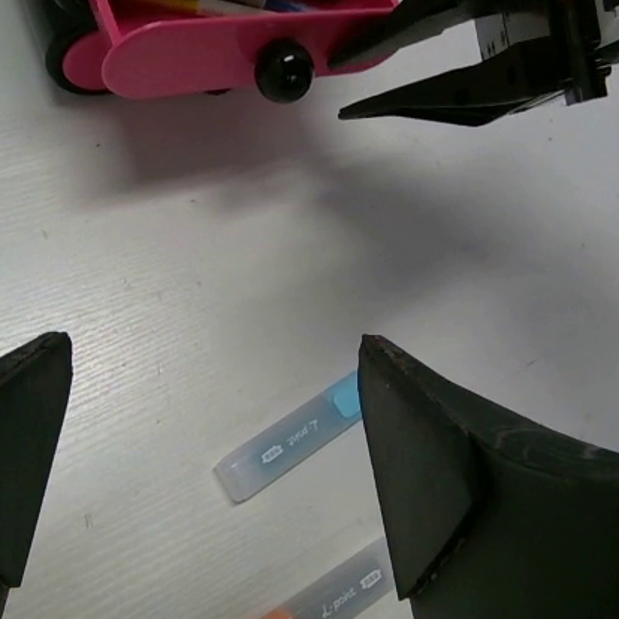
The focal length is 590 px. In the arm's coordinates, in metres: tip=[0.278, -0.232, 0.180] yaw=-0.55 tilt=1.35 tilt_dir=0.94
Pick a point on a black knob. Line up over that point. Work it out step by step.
Black knob: at (284, 65)
Where the gripper would land: (112, 452)
Offset right in the picture ≈ 0.051 m
Offset up in the picture ≈ 0.170 m
Picture right, in the arm's axes = (cos(yaw), sin(yaw)) = (cos(-0.55), sin(-0.55)) = (0.853, -0.523)
Picture up, in the arm's axes = (-sin(yaw), cos(yaw)) = (0.523, 0.853)
Move = offset right · picture right + offset up · picture up = 0.051 · (0.853, -0.523) + 0.170 · (0.523, 0.853) = (0.132, 0.118) m
Target = tip + move = (0.278, -0.232) + (0.132, 0.118) = (0.410, -0.114) m
Distance to move = √(0.132² + 0.118²) = 0.177 m
Lined up to begin with (within 0.02 m)? 0.177 ≥ 0.02, so no
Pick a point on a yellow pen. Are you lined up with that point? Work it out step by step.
Yellow pen: at (181, 2)
Where the gripper would land: (112, 452)
Offset right in the picture ≈ 0.002 m
Offset up in the picture ≈ 0.219 m
Picture right, in the arm's axes = (cos(yaw), sin(yaw)) = (cos(-0.55), sin(-0.55)) = (0.853, -0.523)
Picture up, in the arm's axes = (-sin(yaw), cos(yaw)) = (0.523, 0.853)
Move = offset right · picture right + offset up · picture up = 0.002 · (0.853, -0.523) + 0.219 · (0.523, 0.853) = (0.116, 0.186) m
Target = tip + move = (0.278, -0.232) + (0.116, 0.186) = (0.394, -0.046) m
Distance to move = √(0.116² + 0.186²) = 0.219 m
Lined up (within 0.02 m)? 0.219 ≥ 0.02, so no
